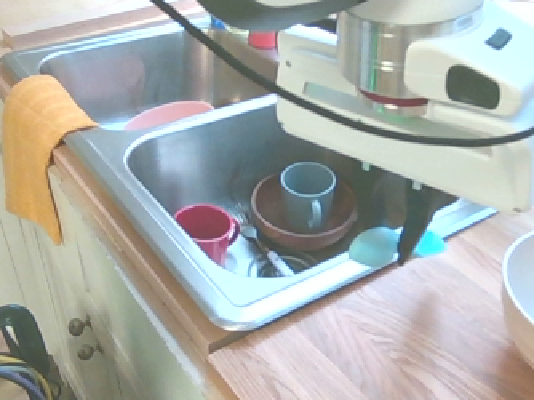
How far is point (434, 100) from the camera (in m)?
0.379
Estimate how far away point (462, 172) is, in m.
0.407
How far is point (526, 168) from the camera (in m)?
0.370
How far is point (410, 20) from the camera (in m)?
0.349
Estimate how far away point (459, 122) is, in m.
0.390
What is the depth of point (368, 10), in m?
0.353
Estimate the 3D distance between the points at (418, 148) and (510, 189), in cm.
6.5
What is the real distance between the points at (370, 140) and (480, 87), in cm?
10.7
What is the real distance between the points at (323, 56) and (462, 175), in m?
0.122
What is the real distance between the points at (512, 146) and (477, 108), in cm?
3.1
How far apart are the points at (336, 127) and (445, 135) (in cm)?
8.5
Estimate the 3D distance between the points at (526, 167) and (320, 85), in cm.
15.2
